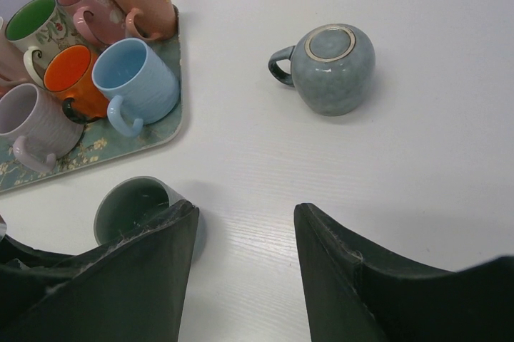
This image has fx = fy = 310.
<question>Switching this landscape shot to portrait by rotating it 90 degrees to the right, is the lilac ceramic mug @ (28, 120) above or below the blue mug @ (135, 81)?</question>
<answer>above</answer>
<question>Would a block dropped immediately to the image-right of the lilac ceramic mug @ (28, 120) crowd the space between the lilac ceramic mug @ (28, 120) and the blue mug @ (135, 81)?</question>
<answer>yes</answer>
